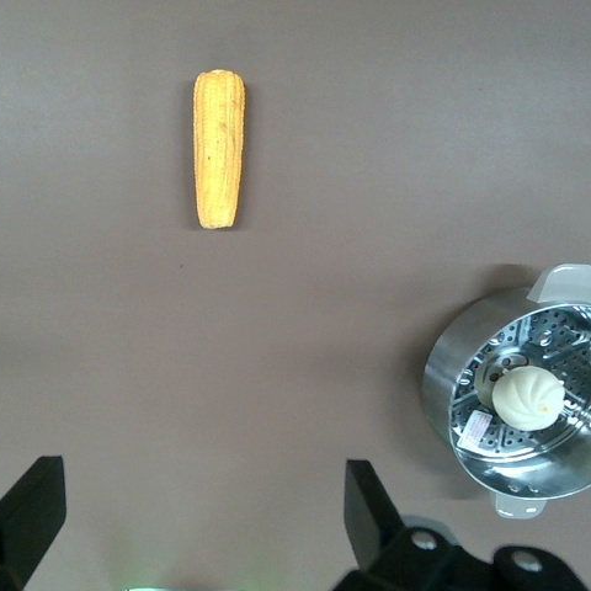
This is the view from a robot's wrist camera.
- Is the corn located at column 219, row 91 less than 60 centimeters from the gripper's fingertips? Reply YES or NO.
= YES
